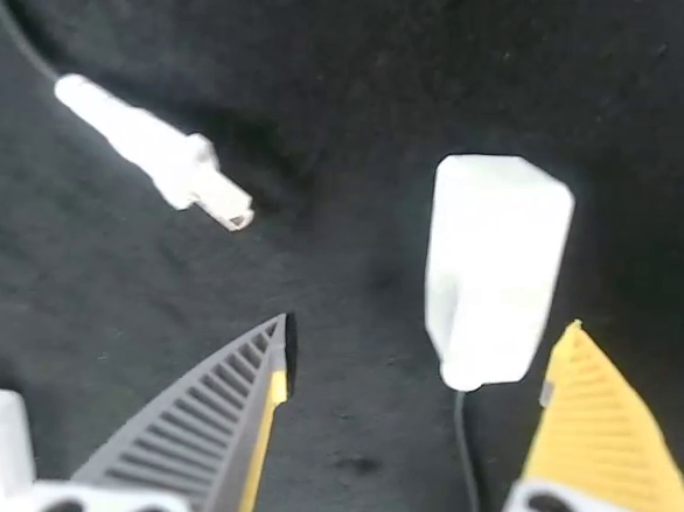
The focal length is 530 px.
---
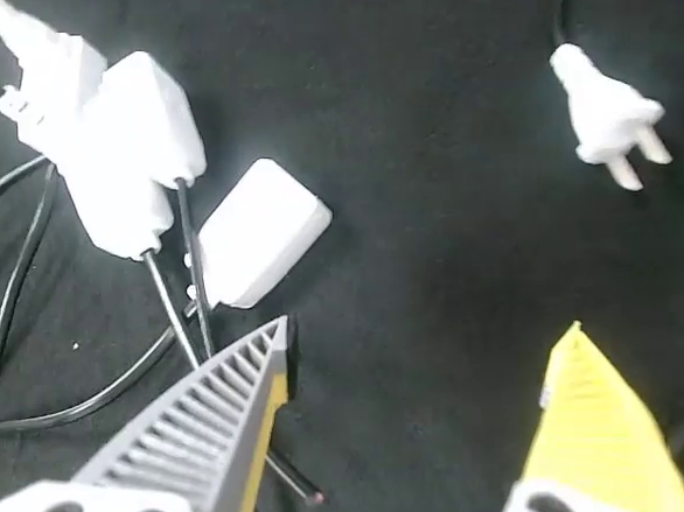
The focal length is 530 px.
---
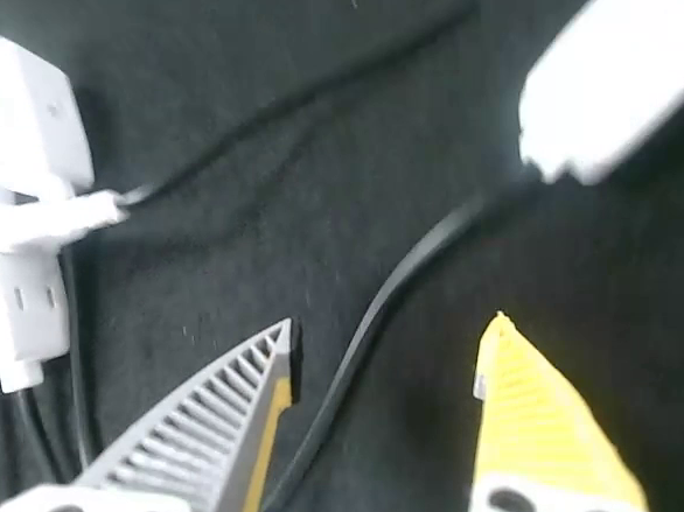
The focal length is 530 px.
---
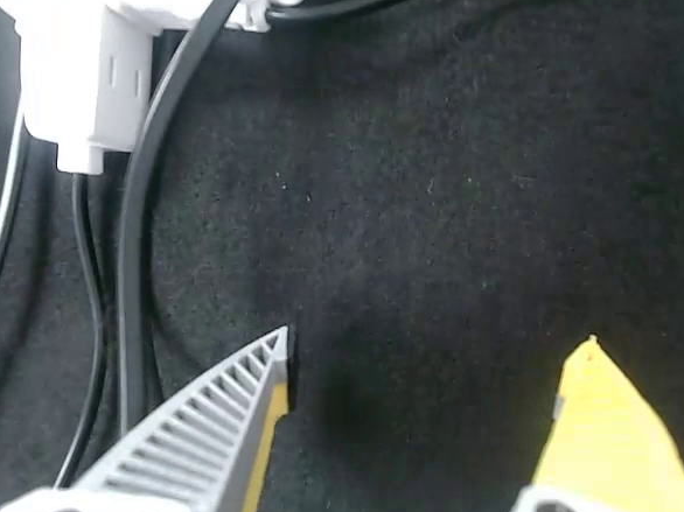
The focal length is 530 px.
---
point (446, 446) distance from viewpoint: 136mm.
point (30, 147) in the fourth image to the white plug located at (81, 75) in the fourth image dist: 43mm.
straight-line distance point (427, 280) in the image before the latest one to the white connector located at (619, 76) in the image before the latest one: 71mm.
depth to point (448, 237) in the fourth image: 141mm.
